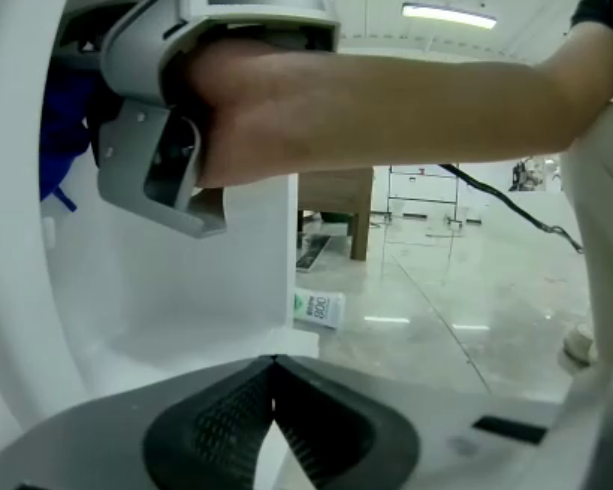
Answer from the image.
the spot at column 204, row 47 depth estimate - 8.5 cm.
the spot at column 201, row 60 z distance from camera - 8.5 cm.
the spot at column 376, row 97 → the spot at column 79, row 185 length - 23.9 cm.
